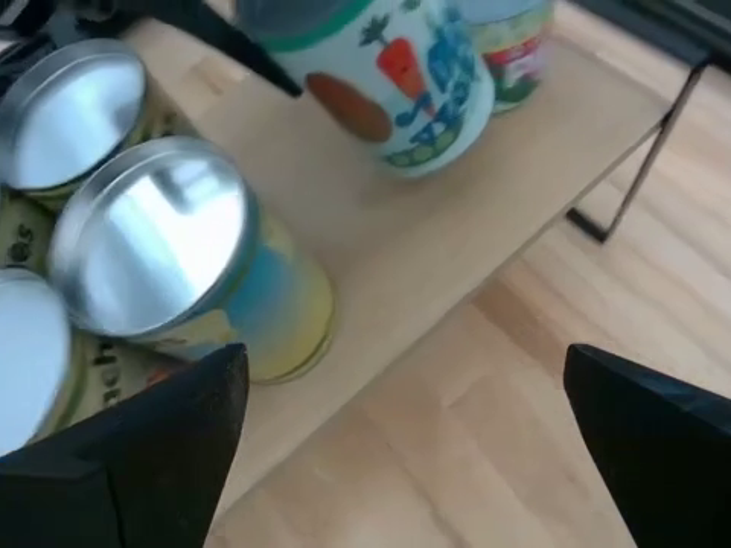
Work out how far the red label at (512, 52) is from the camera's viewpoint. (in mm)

218 millimeters.

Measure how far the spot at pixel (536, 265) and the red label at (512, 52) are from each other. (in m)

0.190 meters.

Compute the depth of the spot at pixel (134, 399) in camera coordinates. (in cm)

7.7 centimeters.

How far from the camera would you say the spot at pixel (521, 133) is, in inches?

9.7 inches.

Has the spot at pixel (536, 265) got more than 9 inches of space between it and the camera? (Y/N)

Y.

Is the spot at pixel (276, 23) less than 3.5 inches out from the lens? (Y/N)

N.

